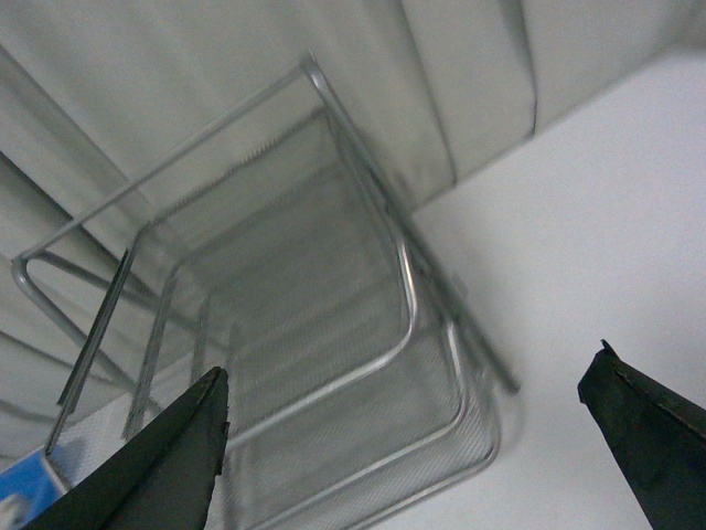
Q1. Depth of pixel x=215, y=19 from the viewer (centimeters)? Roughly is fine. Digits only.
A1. 38

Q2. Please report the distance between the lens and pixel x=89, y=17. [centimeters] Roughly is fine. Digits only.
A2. 36

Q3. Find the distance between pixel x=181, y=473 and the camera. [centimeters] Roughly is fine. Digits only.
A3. 8

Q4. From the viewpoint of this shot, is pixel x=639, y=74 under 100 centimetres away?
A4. Yep.

